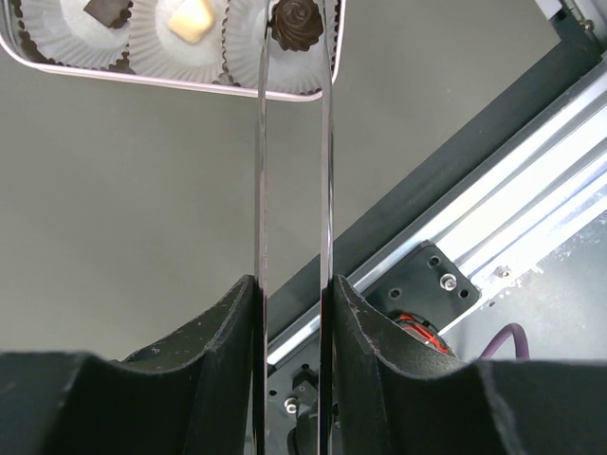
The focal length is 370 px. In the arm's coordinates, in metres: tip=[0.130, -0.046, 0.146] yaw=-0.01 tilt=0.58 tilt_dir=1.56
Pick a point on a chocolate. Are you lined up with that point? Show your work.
Chocolate: pixel (112, 13)
Spot straight below the gripper: (295, 203)
Offset right in the image ≈ -0.109 m
Offset up in the image ≈ 0.121 m
Image right, in the arm's axes = (cos(yaw), sin(yaw)) = (cos(-0.01), sin(-0.01)) = (1.000, -0.010)
Image up, in the arm's axes = (-sin(yaw), cos(yaw)) = (0.010, 1.000)
Move = offset right × image right + offset up × image up = -0.109 × (1.000, -0.010) + 0.121 × (0.010, 1.000) = (-0.108, 0.122) m
Goal = tip + move = (0.130, -0.046) + (-0.108, 0.122) = (0.022, 0.076) m
Distance to move = √((-0.108)² + 0.122²) = 0.163 m
Lined up (within 0.02 m)? 0.163 ≥ 0.02, so no
